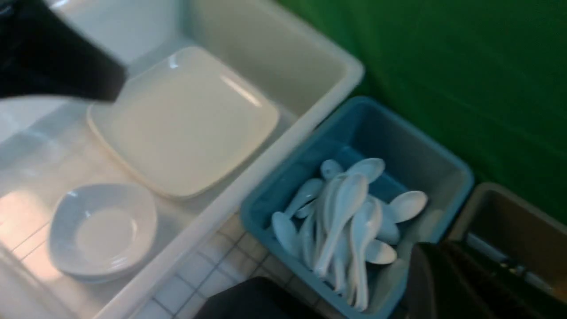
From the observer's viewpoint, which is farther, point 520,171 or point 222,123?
point 222,123

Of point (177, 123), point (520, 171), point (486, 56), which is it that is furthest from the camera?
point (177, 123)

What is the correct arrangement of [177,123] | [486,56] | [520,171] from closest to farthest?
[486,56]
[520,171]
[177,123]

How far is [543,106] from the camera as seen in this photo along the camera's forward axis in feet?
1.538

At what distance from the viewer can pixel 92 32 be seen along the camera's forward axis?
60.3cm

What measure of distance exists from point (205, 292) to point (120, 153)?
9.52 inches

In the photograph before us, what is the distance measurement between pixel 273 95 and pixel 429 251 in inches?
24.63

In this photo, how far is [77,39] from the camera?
9.94 inches

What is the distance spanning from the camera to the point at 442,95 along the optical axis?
1.793 ft

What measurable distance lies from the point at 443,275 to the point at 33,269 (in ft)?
1.807

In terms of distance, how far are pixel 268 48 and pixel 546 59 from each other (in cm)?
39.8

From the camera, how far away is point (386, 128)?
24.99 inches

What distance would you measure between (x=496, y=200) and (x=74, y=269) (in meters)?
0.573

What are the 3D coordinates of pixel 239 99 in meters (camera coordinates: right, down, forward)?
(-0.087, -0.115, 0.681)

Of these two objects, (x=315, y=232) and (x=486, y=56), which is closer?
(x=486, y=56)

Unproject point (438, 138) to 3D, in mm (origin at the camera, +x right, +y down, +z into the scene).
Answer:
(219, -43, 601)

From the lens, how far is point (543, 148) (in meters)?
0.505

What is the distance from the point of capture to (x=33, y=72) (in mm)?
241

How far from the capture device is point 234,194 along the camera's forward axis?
44.7cm

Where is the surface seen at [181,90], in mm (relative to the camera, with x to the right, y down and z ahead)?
(-183, -128, 673)

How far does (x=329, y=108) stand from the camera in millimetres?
541

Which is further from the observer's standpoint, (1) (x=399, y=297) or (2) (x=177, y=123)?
(2) (x=177, y=123)

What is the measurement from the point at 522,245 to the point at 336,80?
1.250 feet
